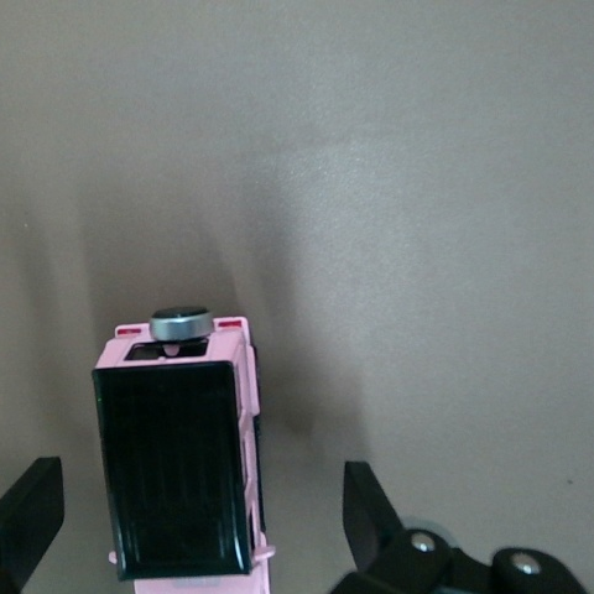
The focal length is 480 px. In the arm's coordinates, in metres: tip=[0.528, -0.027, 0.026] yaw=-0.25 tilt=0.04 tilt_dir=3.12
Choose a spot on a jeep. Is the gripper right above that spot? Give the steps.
Jeep: at (181, 464)
Going straight down, the gripper lands at: (207, 473)
Error right in the picture ≈ -0.005 m
Error up in the picture ≈ 0.015 m
Picture right, in the arm's axes = (cos(yaw), sin(yaw)) = (cos(-0.25), sin(-0.25)) = (0.969, -0.247)
Picture up, in the arm's axes = (-sin(yaw), cos(yaw)) = (0.247, 0.969)
Move = error right × picture right + error up × picture up = -0.005 × (0.969, -0.247) + 0.015 × (0.247, 0.969) = (-0.001, 0.016) m
New position = tip + move = (0.528, -0.027) + (-0.001, 0.016) = (0.527, -0.011) m
Length of the move = √((-0.001)² + 0.016²) = 0.016 m
Lined up (within 0.02 m)? 0.016 < 0.02, so yes
